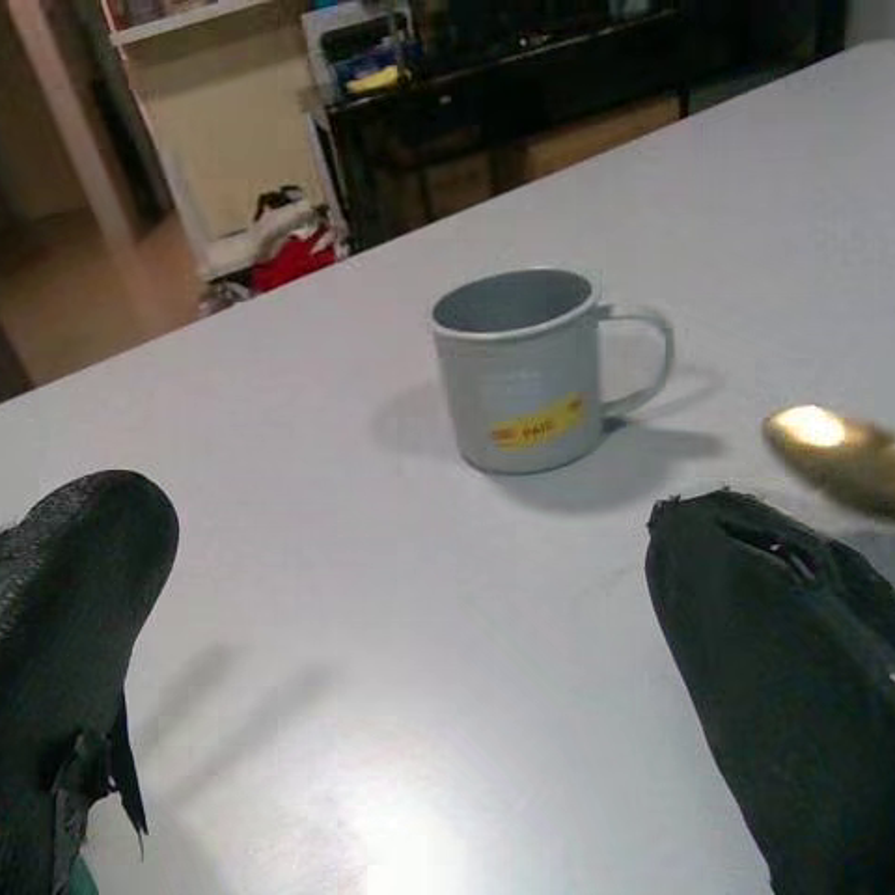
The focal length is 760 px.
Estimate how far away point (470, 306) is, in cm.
39.3
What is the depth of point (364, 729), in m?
0.27
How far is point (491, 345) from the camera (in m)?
0.33
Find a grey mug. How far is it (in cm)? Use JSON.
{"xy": [523, 370], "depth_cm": 33.8}
